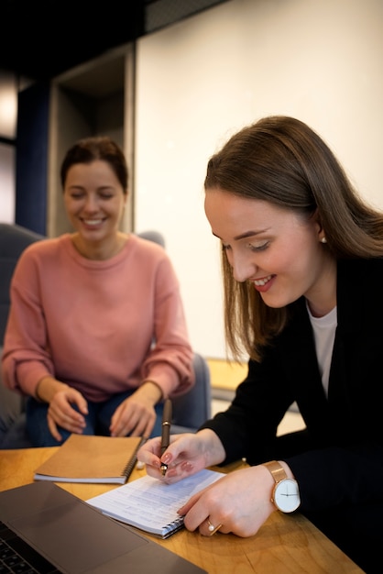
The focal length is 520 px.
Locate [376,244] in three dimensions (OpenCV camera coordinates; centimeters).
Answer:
(33, -8, 93)

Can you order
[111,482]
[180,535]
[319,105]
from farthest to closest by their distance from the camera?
[319,105]
[111,482]
[180,535]

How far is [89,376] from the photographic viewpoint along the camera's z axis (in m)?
1.58

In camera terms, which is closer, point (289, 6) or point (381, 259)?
point (381, 259)

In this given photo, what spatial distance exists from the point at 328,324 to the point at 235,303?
0.70 feet

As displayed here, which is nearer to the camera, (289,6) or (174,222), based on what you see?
(289,6)

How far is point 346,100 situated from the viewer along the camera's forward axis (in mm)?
2195

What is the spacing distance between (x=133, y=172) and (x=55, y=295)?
1607 mm

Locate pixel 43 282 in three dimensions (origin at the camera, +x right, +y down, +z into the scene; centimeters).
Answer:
(-46, -1, 163)

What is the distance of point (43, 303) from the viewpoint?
1627 millimetres

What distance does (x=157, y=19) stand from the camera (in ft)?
9.68

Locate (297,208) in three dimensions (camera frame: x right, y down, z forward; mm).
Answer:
(181, -134, 893)

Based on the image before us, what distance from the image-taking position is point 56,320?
1.61 m

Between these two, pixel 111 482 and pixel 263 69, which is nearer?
pixel 111 482

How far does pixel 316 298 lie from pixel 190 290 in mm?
1808

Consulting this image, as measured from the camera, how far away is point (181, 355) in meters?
1.58

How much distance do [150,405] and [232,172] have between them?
0.75 metres

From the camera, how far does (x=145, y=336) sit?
1.64m

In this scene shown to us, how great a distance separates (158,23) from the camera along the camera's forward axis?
294 cm

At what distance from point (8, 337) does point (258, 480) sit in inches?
43.8

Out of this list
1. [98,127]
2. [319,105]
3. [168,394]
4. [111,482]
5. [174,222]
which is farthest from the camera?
[98,127]

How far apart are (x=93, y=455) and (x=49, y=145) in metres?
2.91

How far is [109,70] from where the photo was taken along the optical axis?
330cm
